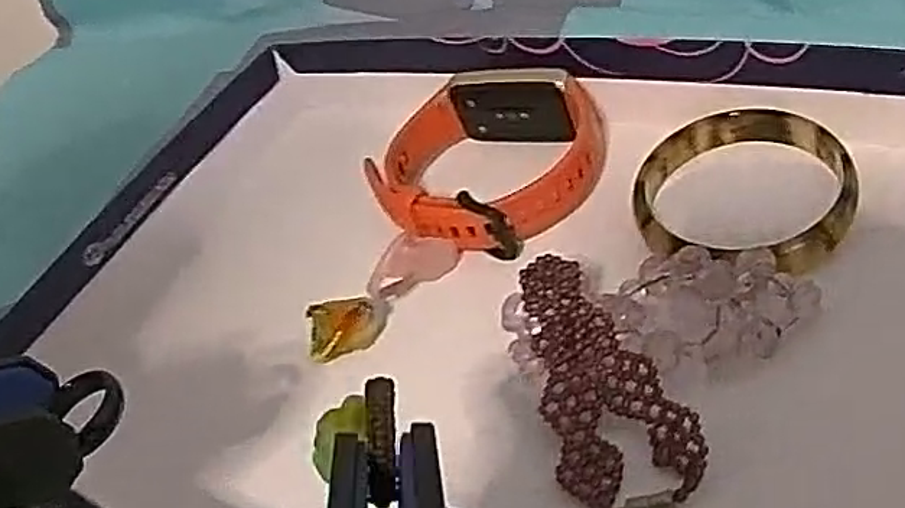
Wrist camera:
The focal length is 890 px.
(1) Set the gripper width for the orange watch: how wide is it?
Solution: 6.7 centimetres.
(2) What's the depth to the orange watch?
Solution: 27.5 centimetres.
